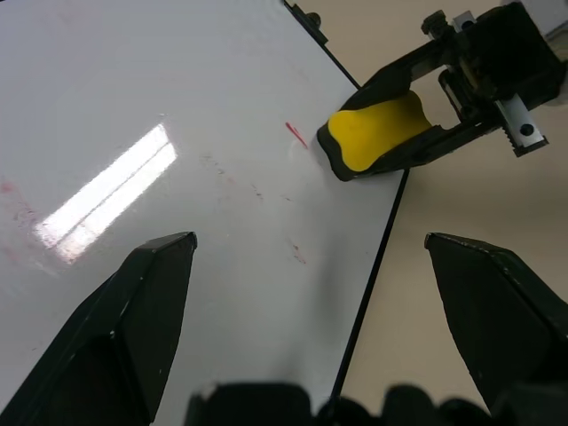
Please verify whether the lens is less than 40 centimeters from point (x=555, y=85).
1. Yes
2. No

1

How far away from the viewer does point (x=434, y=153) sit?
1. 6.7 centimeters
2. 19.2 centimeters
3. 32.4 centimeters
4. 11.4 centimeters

2

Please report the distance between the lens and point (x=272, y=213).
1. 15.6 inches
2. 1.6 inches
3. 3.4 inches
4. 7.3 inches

4

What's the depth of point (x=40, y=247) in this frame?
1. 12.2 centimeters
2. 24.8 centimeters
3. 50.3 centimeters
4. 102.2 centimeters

1

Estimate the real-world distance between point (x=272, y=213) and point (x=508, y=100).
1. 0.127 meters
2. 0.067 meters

1

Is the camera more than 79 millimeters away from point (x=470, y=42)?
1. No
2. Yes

2

